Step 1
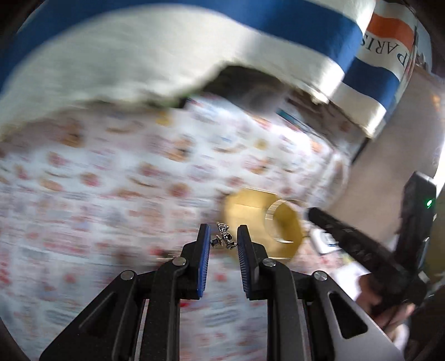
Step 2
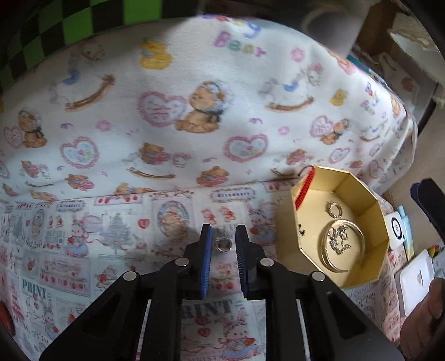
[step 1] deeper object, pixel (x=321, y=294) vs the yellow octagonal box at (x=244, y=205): the yellow octagonal box at (x=244, y=205)
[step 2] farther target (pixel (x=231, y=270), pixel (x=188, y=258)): pixel (x=231, y=270)
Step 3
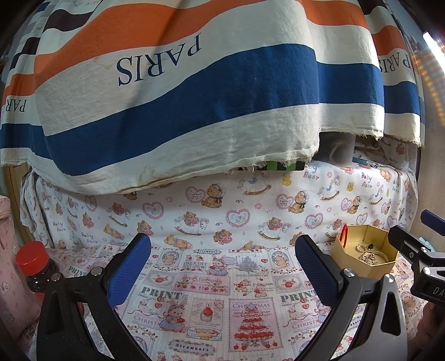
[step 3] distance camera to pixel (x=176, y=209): 250 mm
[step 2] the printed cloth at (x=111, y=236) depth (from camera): 122 mm
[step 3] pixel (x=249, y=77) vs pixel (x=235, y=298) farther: pixel (x=235, y=298)
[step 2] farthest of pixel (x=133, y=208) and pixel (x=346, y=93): pixel (x=133, y=208)
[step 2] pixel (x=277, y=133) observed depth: 126 mm
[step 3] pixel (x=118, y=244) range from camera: 266 mm
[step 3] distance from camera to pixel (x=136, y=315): 135 mm
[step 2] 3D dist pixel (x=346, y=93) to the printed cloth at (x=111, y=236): 229 mm
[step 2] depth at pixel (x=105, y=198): 139 mm
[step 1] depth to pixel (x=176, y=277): 67 mm
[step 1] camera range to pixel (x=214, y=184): 257 mm
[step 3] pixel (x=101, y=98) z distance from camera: 139 mm
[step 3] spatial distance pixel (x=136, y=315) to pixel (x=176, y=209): 163 mm
